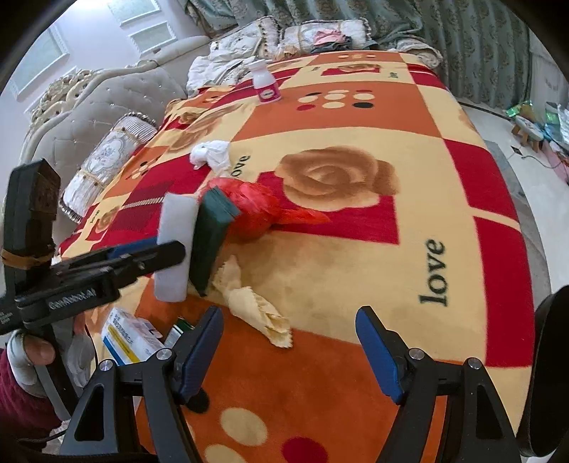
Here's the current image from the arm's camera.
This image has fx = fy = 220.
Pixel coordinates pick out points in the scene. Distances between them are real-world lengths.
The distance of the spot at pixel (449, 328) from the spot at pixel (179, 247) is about 8.2 in.
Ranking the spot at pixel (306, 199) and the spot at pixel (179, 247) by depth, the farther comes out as the spot at pixel (306, 199).
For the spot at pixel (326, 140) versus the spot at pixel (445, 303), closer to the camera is the spot at pixel (445, 303).
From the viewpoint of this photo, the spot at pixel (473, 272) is 5.1 in away.
